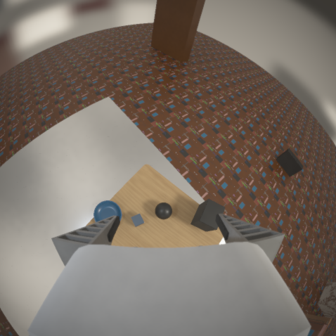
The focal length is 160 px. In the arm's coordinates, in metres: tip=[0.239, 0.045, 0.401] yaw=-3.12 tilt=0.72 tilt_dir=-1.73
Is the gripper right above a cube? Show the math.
Cube: at (137, 220)
Where the gripper would land if lowered straight down: (150, 232)
Error right in the picture ≈ -0.037 m
Error up in the picture ≈ 0.033 m
Picture right, in the arm's axes = (cos(yaw), sin(yaw)) = (cos(-3.12), sin(-3.12)) = (-1.000, -0.022)
Picture up, in the arm's axes = (-sin(yaw), cos(yaw)) = (0.022, -1.000)
Move = error right × picture right + error up × picture up = -0.037 × (-1.000, -0.022) + 0.033 × (0.022, -1.000) = (0.038, -0.032) m
New position = tip + move = (0.239, 0.045) + (0.038, -0.032) = (0.277, 0.013) m
Length of the move = √(0.038² + (-0.032)²) = 0.050 m
Lined up (within 0.02 m)? 0.050 ≥ 0.02, so no
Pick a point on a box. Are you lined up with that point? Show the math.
Box: at (207, 215)
Where the gripper would land if lowered straight down: (150, 232)
Error right in the picture ≈ 0.146 m
Error up in the picture ≈ 0.040 m
Picture right, in the arm's axes = (cos(yaw), sin(yaw)) = (cos(-3.12), sin(-3.12)) = (-1.000, -0.022)
Picture up, in the arm's axes = (-sin(yaw), cos(yaw)) = (0.022, -1.000)
Move = error right × picture right + error up × picture up = 0.146 × (-1.000, -0.022) + 0.040 × (0.022, -1.000) = (-0.145, -0.043) m
New position = tip + move = (0.239, 0.045) + (-0.145, -0.043) = (0.094, 0.002) m
Length of the move = √((-0.145)² + (-0.043)²) = 0.151 m
Lined up (within 0.02 m)? 0.151 ≥ 0.02, so no
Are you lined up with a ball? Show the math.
Ball: at (163, 211)
Where the gripper would land if lowered straight down: (150, 232)
Error right in the picture ≈ 0.032 m
Error up in the picture ≈ 0.057 m
Picture right, in the arm's axes = (cos(yaw), sin(yaw)) = (cos(-3.12), sin(-3.12)) = (-1.000, -0.022)
Picture up, in the arm's axes = (-sin(yaw), cos(yaw)) = (0.022, -1.000)
Move = error right × picture right + error up × picture up = 0.032 × (-1.000, -0.022) + 0.057 × (0.022, -1.000) = (-0.031, -0.058) m
New position = tip + move = (0.239, 0.045) + (-0.031, -0.058) = (0.208, -0.013) m
Length of the move = √((-0.031)² + (-0.058)²) = 0.066 m
Lined up (within 0.02 m)? 0.066 ≥ 0.02, so no
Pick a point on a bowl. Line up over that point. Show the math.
Bowl: at (106, 210)
Where the gripper would land if lowered straight down: (150, 232)
Error right in the picture ≈ -0.131 m
Error up in the picture ≈ 0.059 m
Picture right, in the arm's axes = (cos(yaw), sin(yaw)) = (cos(-3.12), sin(-3.12)) = (-1.000, -0.022)
Picture up, in the arm's axes = (-sin(yaw), cos(yaw)) = (0.022, -1.000)
Move = error right × picture right + error up × picture up = -0.131 × (-1.000, -0.022) + 0.059 × (0.022, -1.000) = (0.132, -0.056) m
New position = tip + move = (0.239, 0.045) + (0.132, -0.056) = (0.371, -0.011) m
Length of the move = √(0.132² + (-0.056)²) = 0.143 m
Lined up before the move (within 0.02 m)? 0.143 ≥ 0.02, so no
